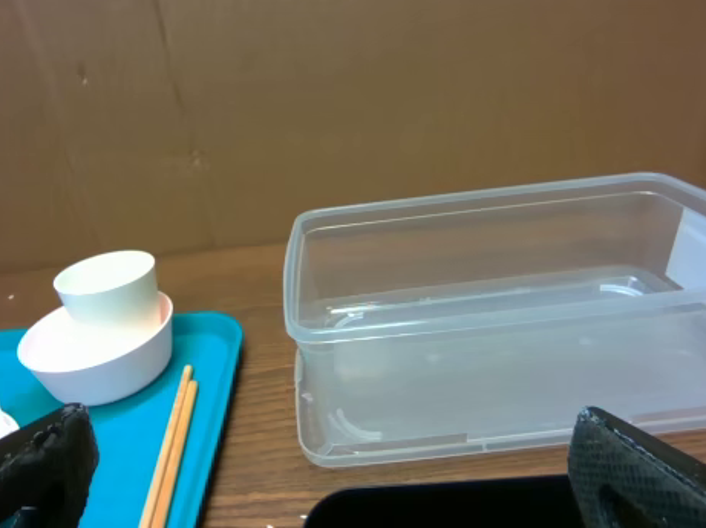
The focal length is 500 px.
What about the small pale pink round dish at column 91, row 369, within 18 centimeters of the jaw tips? Nope.
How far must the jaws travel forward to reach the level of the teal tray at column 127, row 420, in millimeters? 211 millimeters.
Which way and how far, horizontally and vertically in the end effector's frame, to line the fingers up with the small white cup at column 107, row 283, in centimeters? 18.2 centimeters to the left and 12.1 centimeters down.
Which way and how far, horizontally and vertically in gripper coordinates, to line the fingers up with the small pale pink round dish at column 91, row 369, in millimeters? 173 millimeters to the left and 154 millimeters down.
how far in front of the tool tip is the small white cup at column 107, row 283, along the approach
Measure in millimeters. 281 millimeters.
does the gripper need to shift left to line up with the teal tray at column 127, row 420 Yep.
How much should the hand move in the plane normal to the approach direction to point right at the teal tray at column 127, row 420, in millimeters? 152 millimeters to the left and 198 millimeters down.
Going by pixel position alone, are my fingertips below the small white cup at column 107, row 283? Yep.
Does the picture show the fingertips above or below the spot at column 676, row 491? Above.
